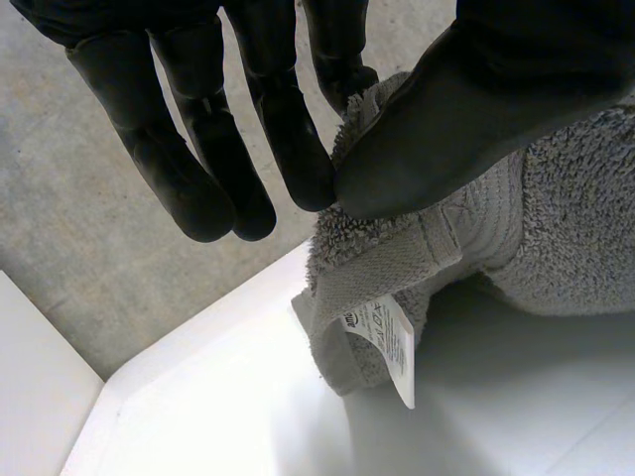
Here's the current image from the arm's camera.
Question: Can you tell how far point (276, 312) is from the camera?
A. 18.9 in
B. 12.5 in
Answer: A. 18.9 in

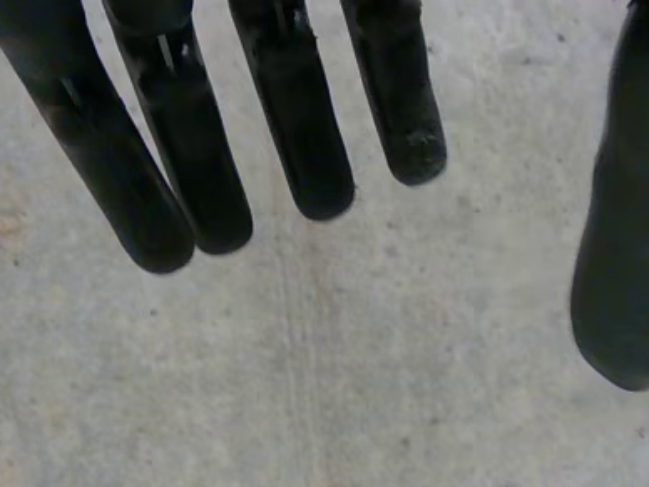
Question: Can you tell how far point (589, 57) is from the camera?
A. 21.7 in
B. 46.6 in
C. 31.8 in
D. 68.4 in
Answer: C. 31.8 in

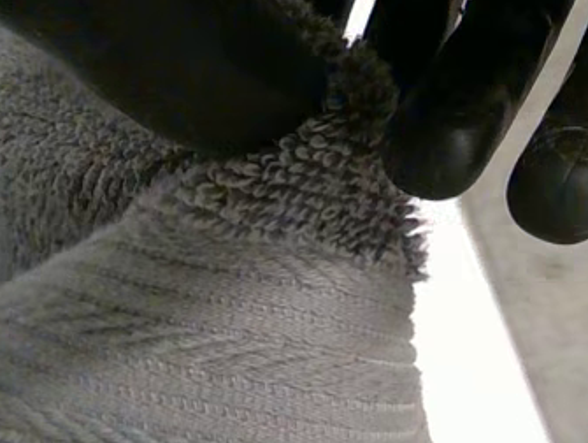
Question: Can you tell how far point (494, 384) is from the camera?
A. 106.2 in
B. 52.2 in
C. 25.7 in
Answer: C. 25.7 in

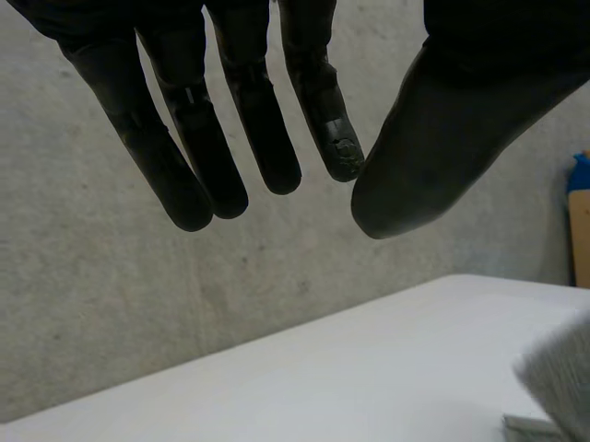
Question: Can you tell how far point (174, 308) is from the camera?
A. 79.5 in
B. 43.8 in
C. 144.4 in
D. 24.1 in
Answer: D. 24.1 in

